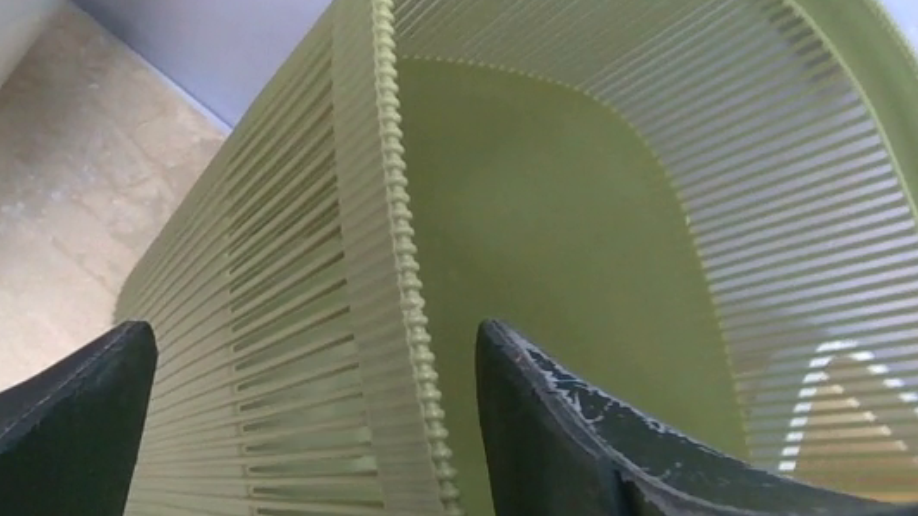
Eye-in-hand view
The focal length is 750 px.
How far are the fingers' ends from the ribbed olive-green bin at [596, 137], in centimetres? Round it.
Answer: roughly 20 centimetres
